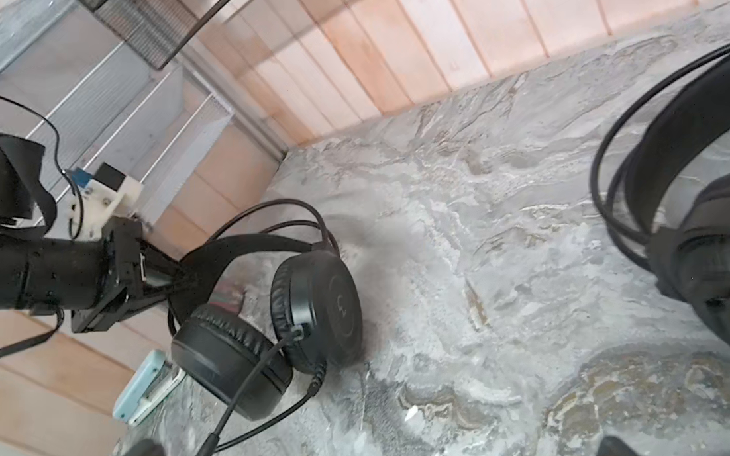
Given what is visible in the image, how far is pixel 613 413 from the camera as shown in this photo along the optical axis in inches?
10.10

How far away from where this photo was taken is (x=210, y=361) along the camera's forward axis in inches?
12.68

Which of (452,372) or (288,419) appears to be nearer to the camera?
(452,372)

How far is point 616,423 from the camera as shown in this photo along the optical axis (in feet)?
0.827

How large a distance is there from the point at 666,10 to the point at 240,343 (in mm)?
494

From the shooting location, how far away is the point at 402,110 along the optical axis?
0.691m

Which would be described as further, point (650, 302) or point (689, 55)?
point (689, 55)

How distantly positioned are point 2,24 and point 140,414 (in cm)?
50.0

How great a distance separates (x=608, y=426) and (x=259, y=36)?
0.682m

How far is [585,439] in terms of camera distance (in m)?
0.259

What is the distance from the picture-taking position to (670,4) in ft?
1.394

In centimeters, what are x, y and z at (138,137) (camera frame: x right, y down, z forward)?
(-33.7, -12.7, 66.6)

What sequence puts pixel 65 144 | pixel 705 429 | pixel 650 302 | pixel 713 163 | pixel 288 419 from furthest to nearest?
1. pixel 65 144
2. pixel 288 419
3. pixel 713 163
4. pixel 650 302
5. pixel 705 429

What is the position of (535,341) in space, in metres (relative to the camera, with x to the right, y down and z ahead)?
(0.119, 0.074, 0.312)

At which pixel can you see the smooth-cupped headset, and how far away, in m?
(320, 302), 0.339 m

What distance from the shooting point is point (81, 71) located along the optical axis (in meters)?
0.703

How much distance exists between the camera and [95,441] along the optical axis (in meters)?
0.709

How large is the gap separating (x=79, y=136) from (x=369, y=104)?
1.387ft
